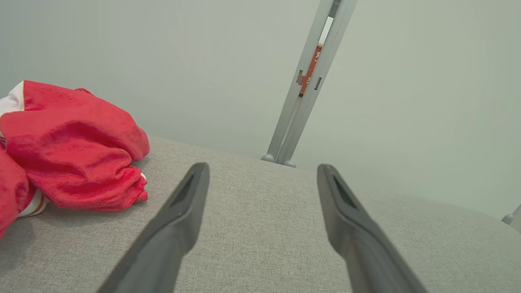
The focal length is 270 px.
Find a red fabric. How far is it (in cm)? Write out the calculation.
Pixel: (76, 139)
Endpoints: (5, 137), (141, 159)
Apparent size = √((141 - 5)² + (159 - 137)²) = 138 px
Actual size ≈ 13.2 cm
Distance from the camera = focal length × actual size / apparent size = 270 × 13.2 / 138 = 25.8 cm
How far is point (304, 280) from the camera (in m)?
0.272
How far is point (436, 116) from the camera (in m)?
0.785
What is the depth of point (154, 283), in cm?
6.4
